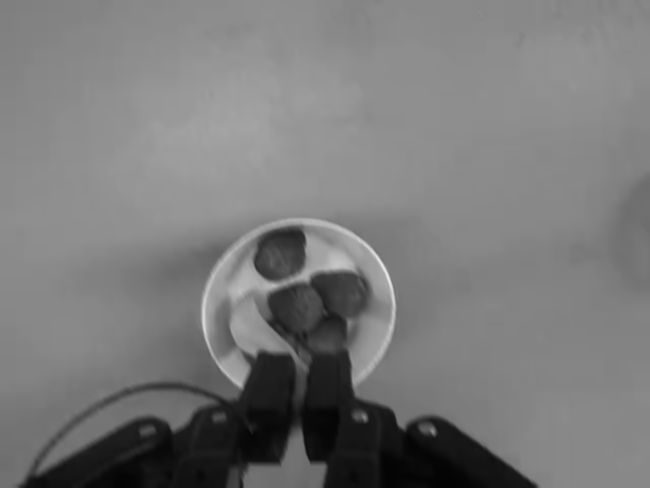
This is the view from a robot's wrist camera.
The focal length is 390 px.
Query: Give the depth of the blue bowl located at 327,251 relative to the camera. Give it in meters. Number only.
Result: 0.274
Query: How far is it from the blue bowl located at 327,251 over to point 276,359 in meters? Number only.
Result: 0.142
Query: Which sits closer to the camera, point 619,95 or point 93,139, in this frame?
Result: point 93,139
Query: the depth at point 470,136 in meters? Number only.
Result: 0.297
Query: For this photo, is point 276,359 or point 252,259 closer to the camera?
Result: point 276,359
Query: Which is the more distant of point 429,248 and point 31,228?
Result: point 429,248
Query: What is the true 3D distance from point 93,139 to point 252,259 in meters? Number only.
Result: 0.125
